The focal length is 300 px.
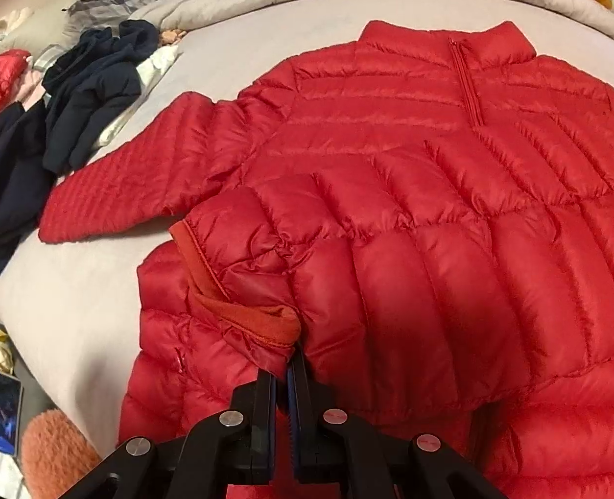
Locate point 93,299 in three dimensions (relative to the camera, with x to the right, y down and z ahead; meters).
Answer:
(-0.217, 0.046, 0.249)

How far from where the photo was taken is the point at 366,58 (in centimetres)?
24.1

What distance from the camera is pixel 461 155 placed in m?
0.14

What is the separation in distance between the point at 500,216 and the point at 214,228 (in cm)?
12.9

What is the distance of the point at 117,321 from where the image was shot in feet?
0.73

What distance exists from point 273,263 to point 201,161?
151mm

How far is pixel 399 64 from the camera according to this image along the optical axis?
23.1 cm

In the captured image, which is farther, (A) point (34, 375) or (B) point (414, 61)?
(A) point (34, 375)

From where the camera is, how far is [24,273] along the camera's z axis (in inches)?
14.03

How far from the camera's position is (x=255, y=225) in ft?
0.42

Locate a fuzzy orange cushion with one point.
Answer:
[55, 456]

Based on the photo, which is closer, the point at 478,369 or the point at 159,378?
the point at 478,369

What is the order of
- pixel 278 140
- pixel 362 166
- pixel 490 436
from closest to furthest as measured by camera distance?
pixel 490 436 → pixel 362 166 → pixel 278 140

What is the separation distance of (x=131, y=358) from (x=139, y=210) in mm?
125

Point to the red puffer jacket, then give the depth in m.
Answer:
(452,181), 0.132 m

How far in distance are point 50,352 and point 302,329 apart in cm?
34.1

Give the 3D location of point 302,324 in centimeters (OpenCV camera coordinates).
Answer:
(-0.1, 2.7, 10.8)

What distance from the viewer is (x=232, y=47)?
0.44 meters

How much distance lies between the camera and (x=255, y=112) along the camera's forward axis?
244 millimetres
